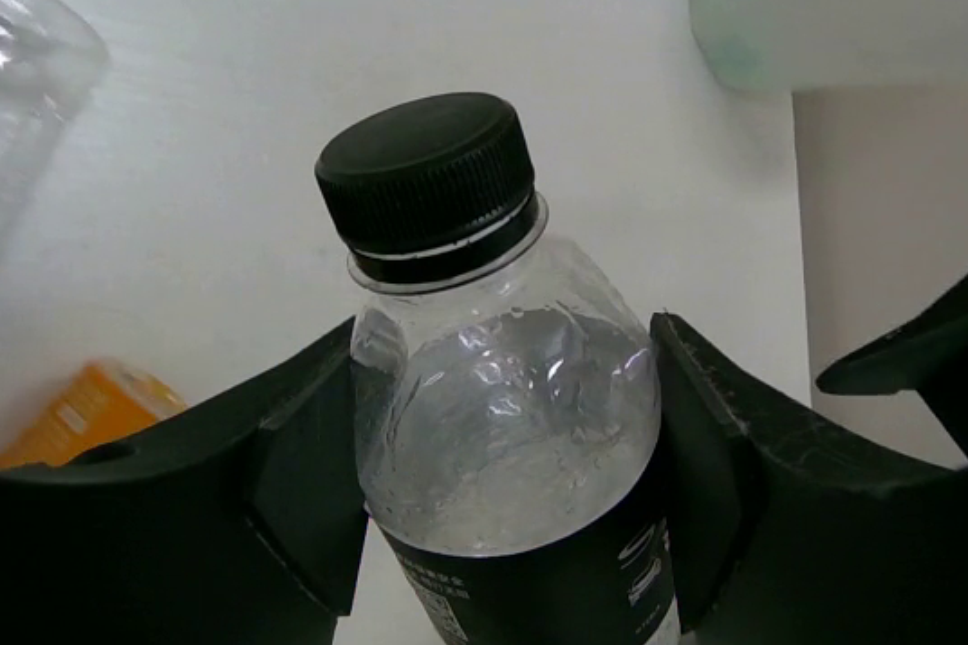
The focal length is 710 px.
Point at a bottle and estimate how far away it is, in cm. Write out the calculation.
Position in the image: (510, 392)
Endpoints: (359, 411), (652, 370)
Size in pixels = √((652 - 359)² + (411 - 370)²) = 296 px
Physical size ≈ 4.9 cm
Distance = focal length · physical size / size in pixels = 710 · 4.9 / 296 = 11.8 cm
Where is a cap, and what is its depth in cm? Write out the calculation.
Position in the image: (425, 176)
Endpoints: (331, 215), (523, 136)
Size in pixels = √((523 - 331)² + (215 - 136)²) = 208 px
Physical size ≈ 3.1 cm
Distance = focal length · physical size / size in pixels = 710 · 3.1 / 208 = 10.6 cm
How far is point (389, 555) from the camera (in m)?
0.371
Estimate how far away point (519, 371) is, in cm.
11.0
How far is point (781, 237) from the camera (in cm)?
73.6
